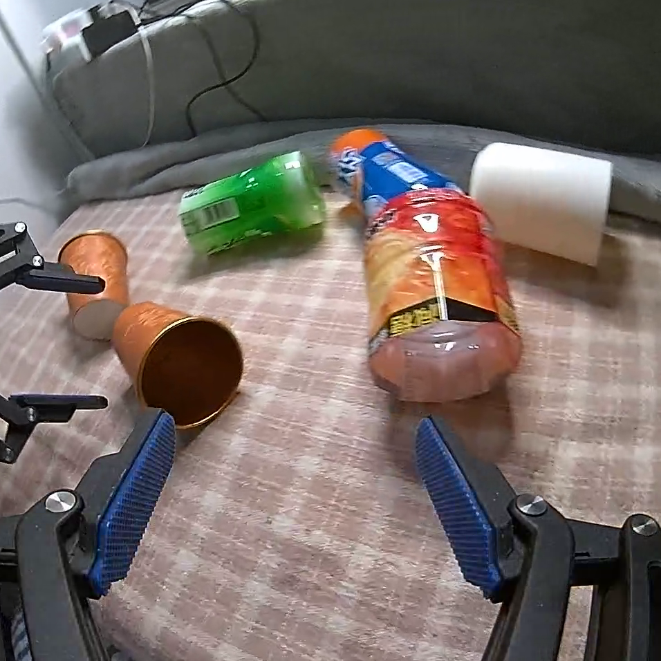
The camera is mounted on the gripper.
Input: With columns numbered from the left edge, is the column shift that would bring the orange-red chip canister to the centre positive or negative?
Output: negative
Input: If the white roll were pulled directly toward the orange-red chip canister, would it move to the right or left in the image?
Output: left
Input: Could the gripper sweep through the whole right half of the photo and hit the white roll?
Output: yes
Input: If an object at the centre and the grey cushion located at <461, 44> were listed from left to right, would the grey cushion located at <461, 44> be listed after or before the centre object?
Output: after
